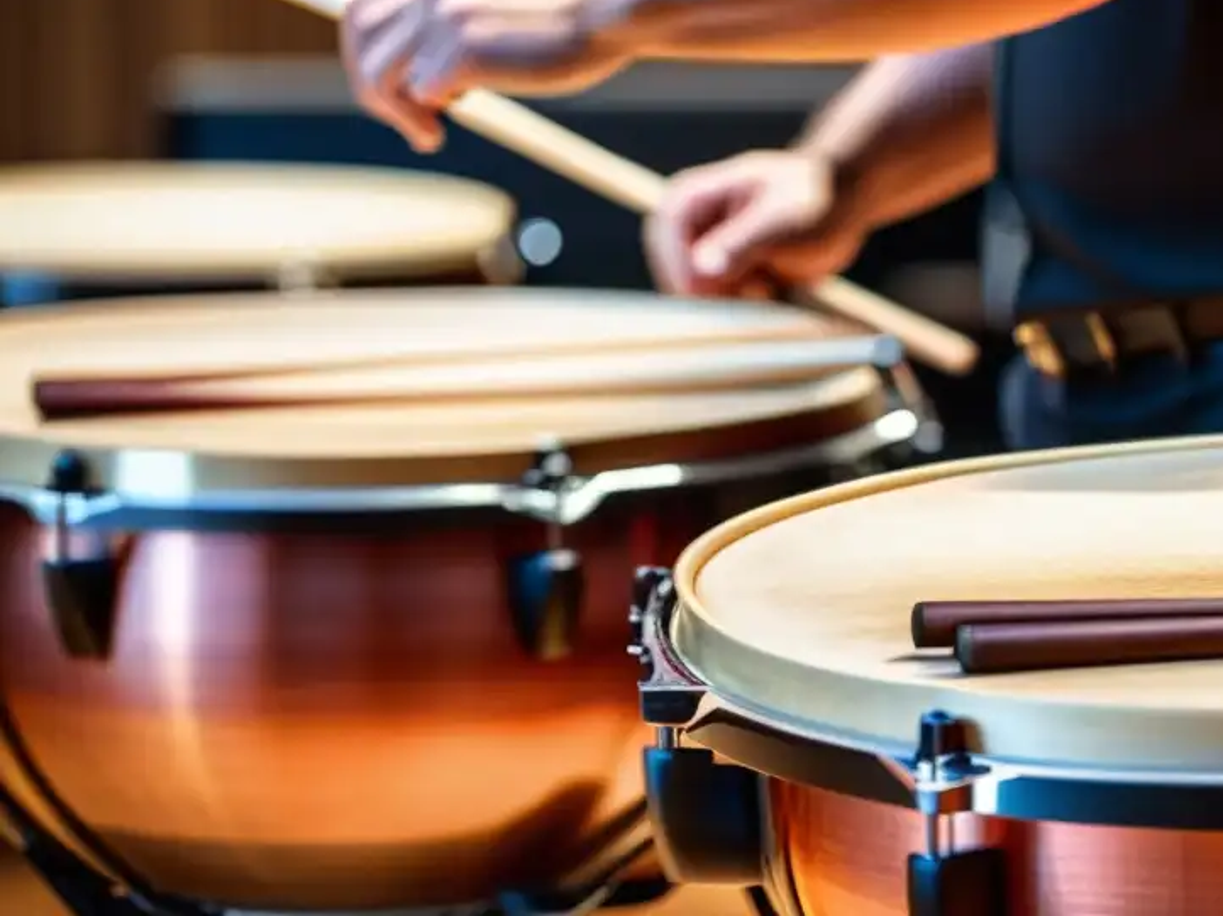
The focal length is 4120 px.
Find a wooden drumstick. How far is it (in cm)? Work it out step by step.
Pixel: (473, 378)
Endpoints: (43, 398), (895, 356)
Span in the image = √((895 - 43)² + (398 - 356)²) = 853 px
Physical span ≈ 42.9 cm
Depth = focal length × physical span / span in the image = 4120 × 42.9 / 853 = 207.2 cm
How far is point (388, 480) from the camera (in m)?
1.93
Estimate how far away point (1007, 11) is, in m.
1.85
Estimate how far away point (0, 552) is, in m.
1.98
